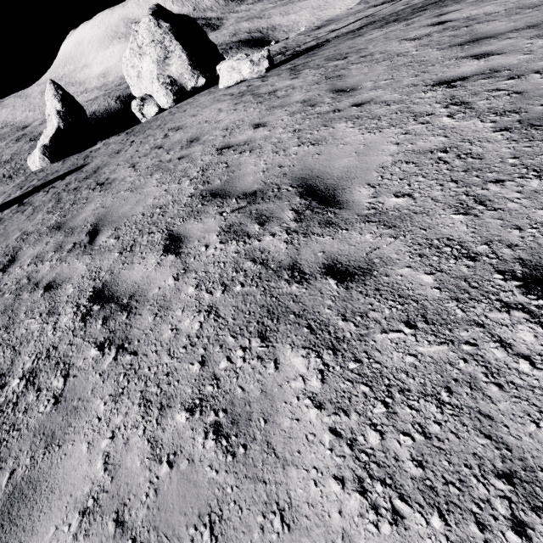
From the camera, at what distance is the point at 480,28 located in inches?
222

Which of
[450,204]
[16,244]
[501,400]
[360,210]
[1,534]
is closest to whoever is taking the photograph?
[501,400]

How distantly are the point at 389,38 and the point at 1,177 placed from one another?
95.8m

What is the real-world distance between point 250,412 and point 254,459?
249 millimetres

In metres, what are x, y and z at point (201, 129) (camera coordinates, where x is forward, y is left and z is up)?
(8.21, 2.12, 4.30)

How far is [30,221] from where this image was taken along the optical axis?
7.13 m

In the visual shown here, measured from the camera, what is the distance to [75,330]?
291 centimetres

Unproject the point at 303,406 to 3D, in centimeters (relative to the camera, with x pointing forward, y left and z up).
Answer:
(161, -19, -80)

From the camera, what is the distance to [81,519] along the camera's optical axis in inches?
62.7

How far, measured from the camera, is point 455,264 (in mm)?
1955

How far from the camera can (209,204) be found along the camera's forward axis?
4.05 metres

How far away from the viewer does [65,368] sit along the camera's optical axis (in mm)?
2531

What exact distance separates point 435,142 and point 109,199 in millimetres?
6236

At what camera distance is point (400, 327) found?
1.76 meters

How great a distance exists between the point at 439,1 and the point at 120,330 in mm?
15053

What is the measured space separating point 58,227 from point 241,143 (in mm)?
4332

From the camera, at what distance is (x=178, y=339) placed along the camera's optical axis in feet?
7.59

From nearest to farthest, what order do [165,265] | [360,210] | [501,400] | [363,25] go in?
[501,400], [360,210], [165,265], [363,25]

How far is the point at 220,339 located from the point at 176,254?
1.59 m

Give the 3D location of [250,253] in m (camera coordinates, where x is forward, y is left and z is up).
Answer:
(2.85, 0.22, 0.19)

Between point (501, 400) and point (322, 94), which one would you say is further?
point (322, 94)

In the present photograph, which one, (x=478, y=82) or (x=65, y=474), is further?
(x=478, y=82)

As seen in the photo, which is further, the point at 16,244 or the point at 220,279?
the point at 16,244
